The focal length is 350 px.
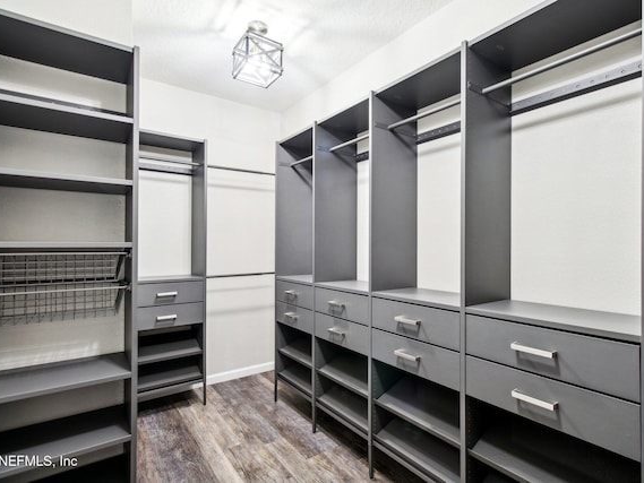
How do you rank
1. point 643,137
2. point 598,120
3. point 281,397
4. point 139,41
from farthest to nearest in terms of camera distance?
point 281,397 > point 139,41 > point 598,120 > point 643,137

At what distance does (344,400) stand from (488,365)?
116cm

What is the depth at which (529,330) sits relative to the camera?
125 centimetres

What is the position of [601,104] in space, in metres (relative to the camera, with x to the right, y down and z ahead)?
(1.15, -0.57, 1.46)

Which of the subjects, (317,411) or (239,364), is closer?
(317,411)

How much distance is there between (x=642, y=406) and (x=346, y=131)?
2145mm

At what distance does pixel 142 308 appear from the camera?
7.97 ft

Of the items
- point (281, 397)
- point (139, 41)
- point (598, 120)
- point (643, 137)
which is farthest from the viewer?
point (281, 397)

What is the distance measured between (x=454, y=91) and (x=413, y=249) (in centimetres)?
92

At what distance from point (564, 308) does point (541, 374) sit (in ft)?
1.42

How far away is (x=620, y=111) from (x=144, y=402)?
3.41m

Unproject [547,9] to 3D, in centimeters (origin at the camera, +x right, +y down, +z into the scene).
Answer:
(84, -86, 131)

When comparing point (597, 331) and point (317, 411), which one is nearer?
point (597, 331)

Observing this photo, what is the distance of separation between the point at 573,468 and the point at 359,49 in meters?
2.61

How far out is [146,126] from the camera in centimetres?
285

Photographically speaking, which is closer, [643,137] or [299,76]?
[643,137]

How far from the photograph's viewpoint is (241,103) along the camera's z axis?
131 inches

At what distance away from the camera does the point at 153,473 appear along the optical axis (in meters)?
1.88

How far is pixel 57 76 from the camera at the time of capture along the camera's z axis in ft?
5.29

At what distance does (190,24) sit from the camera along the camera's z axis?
2.18 m

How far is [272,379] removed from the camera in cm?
321

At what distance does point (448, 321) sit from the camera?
5.00 feet

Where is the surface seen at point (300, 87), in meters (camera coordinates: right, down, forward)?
(-0.19, -1.37, 3.06)
